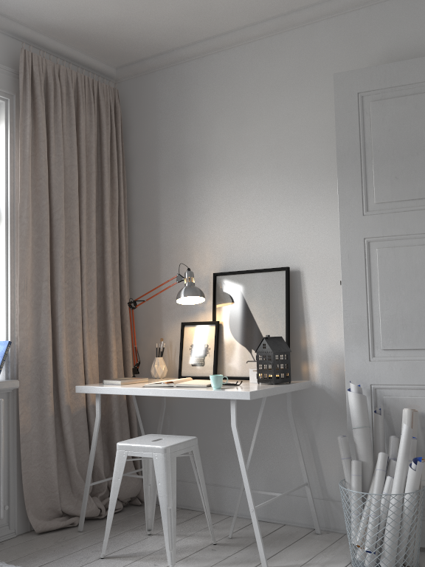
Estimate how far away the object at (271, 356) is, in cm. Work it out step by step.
Opposite edges: (273, 336), (273, 384)
Physical size ≈ 24.5 cm
Size in the image = 384 − 336 = 48 px
Focal length ≈ 650 px
Depth = focal length × physical size ÷ size in the image = 650 × 24.5 ÷ 48 = 331.8 cm
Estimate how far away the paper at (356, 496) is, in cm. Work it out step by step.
Opposite edges: (356, 459), (356, 543)
Physical size ≈ 37.9 cm
Size in the image = 543 − 459 = 84 px
Depth = focal length × physical size ÷ size in the image = 650 × 37.9 ÷ 84 = 293.3 cm
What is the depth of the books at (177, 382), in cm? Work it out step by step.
Opposite edges: (144, 384), (211, 383)
Physical size ≈ 34.5 cm
Size in the image = √((211 − 144)² + (384 − 383)²) = 67 px
Depth = focal length × physical size ÷ size in the image = 650 × 34.5 ÷ 67 = 334.7 cm
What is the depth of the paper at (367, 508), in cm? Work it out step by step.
Opposite edges: (374, 473), (359, 554)
Physical size ≈ 37.0 cm
Size in the image = √((374 − 359)² + (554 − 473)²) = 82 px
Depth = focal length × physical size ÷ size in the image = 650 × 37.0 ÷ 82 = 293.3 cm
